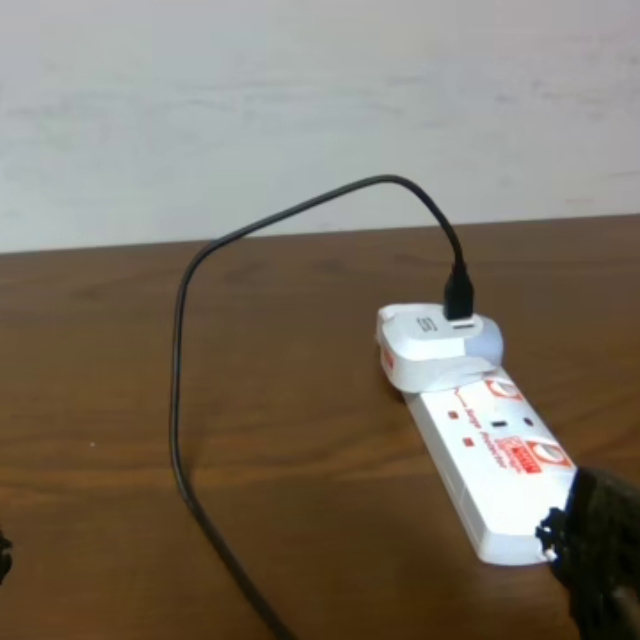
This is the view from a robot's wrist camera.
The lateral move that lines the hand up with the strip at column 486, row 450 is 11.8 cm right.
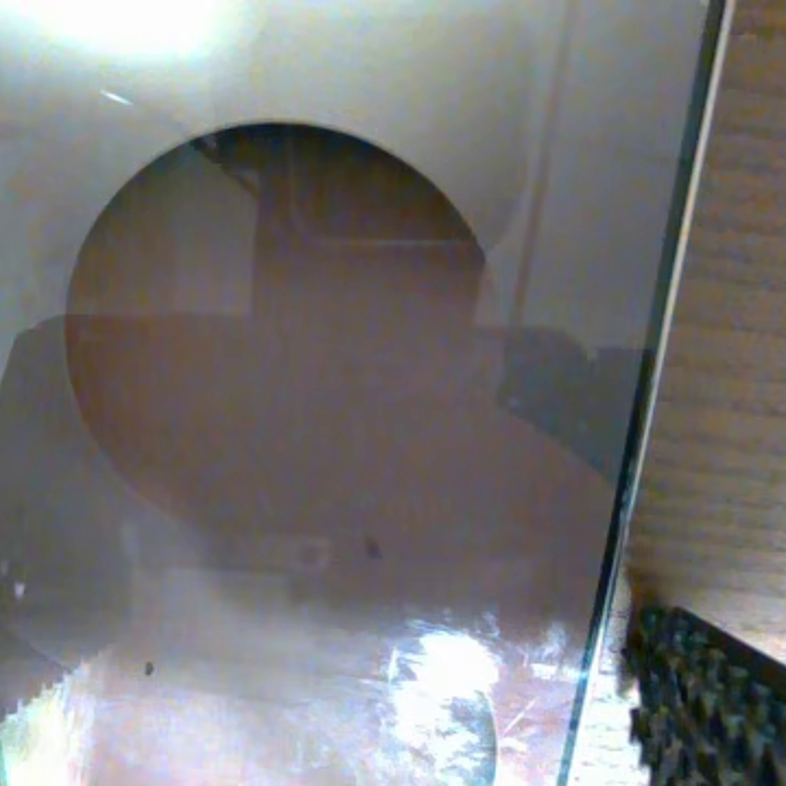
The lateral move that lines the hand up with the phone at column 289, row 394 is 0.2 cm left.
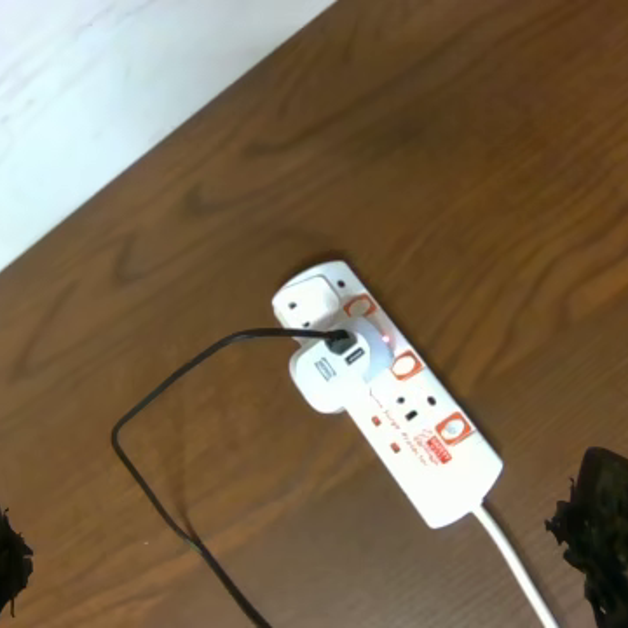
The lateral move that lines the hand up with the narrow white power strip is 10.2 cm right.
